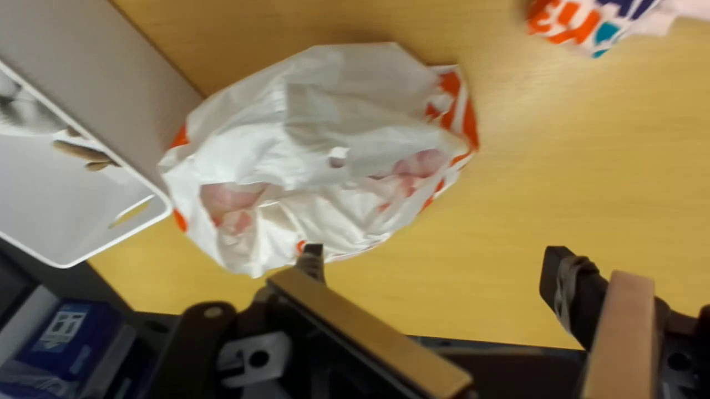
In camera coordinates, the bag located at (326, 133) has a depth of 0.358 m.
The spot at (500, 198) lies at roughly 0.569 m from the camera.
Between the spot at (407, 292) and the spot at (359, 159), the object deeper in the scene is the spot at (407, 292).
